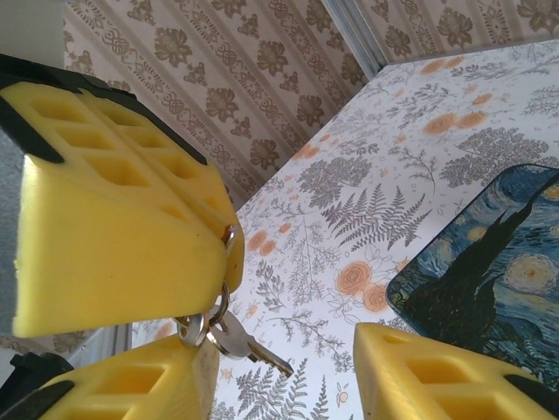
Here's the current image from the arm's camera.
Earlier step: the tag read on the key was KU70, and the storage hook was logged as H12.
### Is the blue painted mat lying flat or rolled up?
The blue painted mat is lying flat on the surface.

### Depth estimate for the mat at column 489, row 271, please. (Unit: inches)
around 7.3 inches

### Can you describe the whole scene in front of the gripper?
Yellow gripper parts fill the left side and bottom of the view, and a key hangs from a metal ring near the upper one. Beyond them is a white surface printed with grey ferns and orange flowers, with a dark blue mat showing a swirling night-sky painting on the right. Patterned beige and brown wallpaper covers the wall behind.

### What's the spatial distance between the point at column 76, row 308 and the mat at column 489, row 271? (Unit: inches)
around 7.7 inches

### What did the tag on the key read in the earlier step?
KU70

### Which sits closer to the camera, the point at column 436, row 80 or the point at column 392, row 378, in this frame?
the point at column 392, row 378

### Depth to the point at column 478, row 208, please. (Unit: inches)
around 8.6 inches

